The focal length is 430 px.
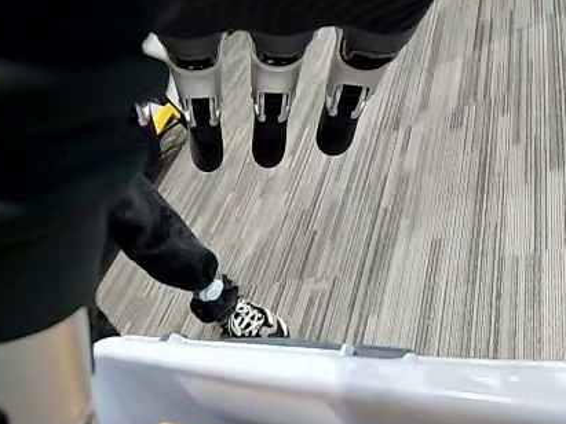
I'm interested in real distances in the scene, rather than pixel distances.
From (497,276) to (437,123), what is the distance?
1.421 ft

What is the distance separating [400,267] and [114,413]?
611 millimetres

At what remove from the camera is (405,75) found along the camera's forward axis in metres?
1.210

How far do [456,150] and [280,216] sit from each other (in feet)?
1.424

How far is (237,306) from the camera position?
849 mm

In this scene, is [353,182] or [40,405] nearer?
[40,405]

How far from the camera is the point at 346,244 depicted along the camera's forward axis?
0.925m

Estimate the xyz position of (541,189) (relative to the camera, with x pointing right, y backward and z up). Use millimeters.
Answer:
(423, -757, 36)

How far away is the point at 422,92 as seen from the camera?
43.83 inches

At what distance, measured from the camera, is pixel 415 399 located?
0.500ft

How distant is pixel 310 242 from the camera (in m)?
0.995

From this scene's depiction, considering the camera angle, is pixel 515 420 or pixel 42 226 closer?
pixel 42 226

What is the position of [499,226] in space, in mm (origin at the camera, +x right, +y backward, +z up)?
(356, -754, -26)

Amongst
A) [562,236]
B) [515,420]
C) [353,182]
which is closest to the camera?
[515,420]

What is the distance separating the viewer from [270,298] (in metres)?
0.955

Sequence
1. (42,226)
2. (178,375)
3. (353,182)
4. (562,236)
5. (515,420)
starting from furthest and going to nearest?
(353,182) → (562,236) → (178,375) → (515,420) → (42,226)

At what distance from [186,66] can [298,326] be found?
0.767 m

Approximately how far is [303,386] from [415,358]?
0.161 ft

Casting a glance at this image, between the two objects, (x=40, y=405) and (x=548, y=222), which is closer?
(x=40, y=405)

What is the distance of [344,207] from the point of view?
100.6cm

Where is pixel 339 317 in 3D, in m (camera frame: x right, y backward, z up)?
(0.105, -0.811, -0.197)

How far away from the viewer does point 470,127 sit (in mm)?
945

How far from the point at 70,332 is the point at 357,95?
0.123m
